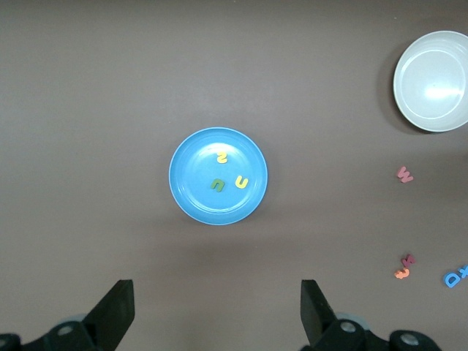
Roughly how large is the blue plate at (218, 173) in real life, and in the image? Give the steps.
Physical span ≈ 19.7 cm
Opposite edges: (169, 176), (267, 176)
Span in pixels = 267 − 169 = 98 px
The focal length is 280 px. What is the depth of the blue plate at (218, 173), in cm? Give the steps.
Depth = focal length × physical span / span in pixels = 280 × 19.7 / 98 = 56.3 cm
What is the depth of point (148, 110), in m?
0.574
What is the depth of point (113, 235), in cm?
59.7
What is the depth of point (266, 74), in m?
0.575
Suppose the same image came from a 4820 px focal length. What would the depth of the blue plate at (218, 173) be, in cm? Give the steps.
Depth = focal length × physical span / span in pixels = 4820 × 19.7 / 98 = 968.9 cm
